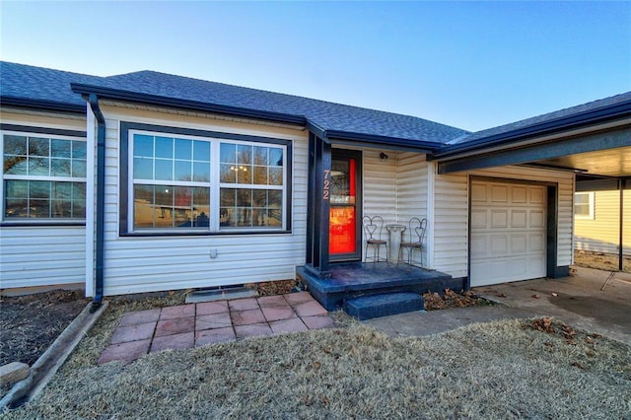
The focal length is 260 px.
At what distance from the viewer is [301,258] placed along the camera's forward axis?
16.4 feet

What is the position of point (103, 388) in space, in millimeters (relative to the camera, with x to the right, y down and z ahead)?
(-1678, 1413, 2068)

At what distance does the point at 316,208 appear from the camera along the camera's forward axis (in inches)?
177

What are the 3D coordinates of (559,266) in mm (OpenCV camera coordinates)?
(5822, 1353, 6250)

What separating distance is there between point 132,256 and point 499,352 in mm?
4988

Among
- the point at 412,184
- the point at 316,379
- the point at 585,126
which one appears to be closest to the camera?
the point at 316,379

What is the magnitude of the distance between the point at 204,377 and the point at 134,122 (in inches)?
148

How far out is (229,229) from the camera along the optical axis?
4602 mm

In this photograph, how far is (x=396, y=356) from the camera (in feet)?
8.58

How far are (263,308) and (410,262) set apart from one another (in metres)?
3.04

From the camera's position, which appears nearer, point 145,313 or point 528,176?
point 145,313

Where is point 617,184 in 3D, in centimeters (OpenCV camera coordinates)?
(830, -69, 720)

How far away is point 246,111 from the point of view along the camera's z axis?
429 cm

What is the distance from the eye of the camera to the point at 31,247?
13.7 feet

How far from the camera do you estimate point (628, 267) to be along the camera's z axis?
7445 mm

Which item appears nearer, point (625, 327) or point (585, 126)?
point (585, 126)

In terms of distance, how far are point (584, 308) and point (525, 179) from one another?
272 cm

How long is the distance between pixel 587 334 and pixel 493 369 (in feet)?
6.26

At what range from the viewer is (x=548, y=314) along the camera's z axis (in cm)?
396

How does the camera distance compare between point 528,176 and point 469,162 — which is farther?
point 528,176

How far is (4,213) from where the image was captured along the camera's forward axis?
13.5ft

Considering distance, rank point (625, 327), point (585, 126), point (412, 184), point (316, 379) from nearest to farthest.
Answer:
point (316, 379), point (585, 126), point (625, 327), point (412, 184)

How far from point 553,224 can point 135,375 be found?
27.1 feet
